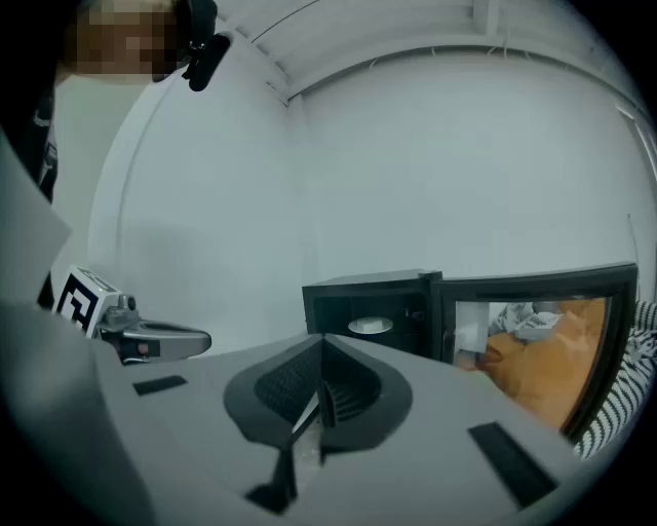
estimated 3D distance, the spot at pixel (463, 185) to the spot at pixel (286, 184) ... 110.9 cm
estimated depth of the dish ... 48.1 cm
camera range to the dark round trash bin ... not in this picture
cabinet position in the image ... (354, 293)
